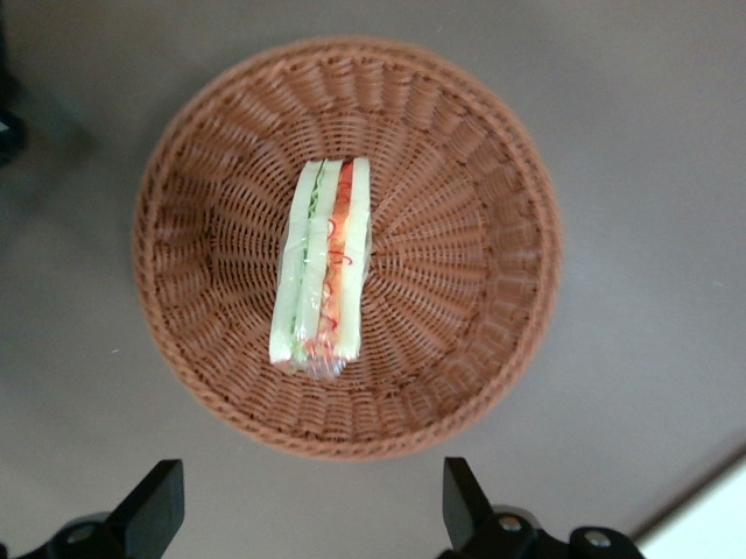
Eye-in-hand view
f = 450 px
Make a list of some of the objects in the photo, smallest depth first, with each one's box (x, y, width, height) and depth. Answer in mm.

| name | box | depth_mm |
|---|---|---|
| wrapped sandwich | [269, 157, 101, 221] | 249 |
| brown wicker basket | [134, 37, 427, 423] | 355 |

